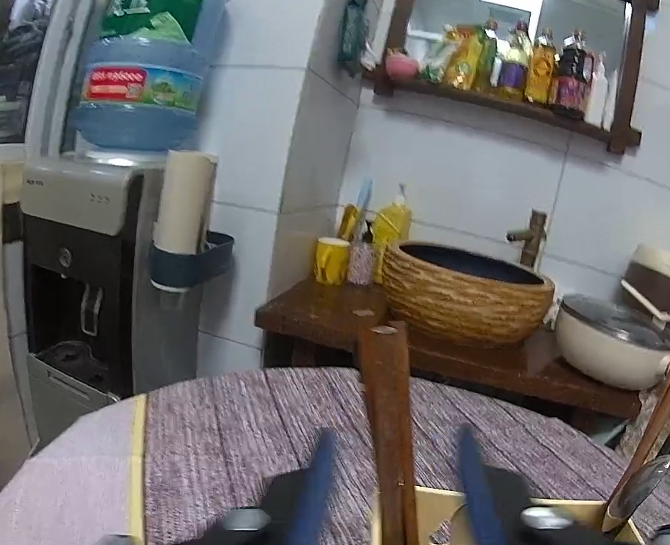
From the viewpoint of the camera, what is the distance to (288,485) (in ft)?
0.308

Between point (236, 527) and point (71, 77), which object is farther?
point (71, 77)

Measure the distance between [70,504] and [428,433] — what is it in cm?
40.9

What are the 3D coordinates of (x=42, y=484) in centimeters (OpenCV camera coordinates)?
(-27.4, 17.6, 29.3)

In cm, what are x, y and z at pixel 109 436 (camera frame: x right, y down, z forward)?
(-23.8, 15.8, 38.2)

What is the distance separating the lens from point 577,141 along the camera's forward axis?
3.337 feet

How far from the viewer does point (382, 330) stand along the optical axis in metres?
0.160

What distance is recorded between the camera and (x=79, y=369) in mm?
778

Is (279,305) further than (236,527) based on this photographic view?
Yes

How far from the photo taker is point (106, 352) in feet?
2.404

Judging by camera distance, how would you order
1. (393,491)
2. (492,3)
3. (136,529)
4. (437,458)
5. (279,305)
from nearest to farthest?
(393,491), (136,529), (437,458), (279,305), (492,3)

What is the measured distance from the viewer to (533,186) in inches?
42.33

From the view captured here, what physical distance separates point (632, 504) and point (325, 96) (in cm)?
95.3

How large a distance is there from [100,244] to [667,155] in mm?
1377

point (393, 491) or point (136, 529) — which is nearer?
point (393, 491)

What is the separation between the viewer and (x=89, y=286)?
72.9 centimetres

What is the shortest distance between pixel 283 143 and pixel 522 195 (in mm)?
654

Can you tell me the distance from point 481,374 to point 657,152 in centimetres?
85.9

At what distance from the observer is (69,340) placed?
807mm

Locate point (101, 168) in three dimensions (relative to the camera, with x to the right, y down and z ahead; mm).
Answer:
(-403, -187, 660)

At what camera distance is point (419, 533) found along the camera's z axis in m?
0.189

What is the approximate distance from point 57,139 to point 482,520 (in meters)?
1.055

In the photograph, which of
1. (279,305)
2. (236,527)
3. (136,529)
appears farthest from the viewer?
(279,305)
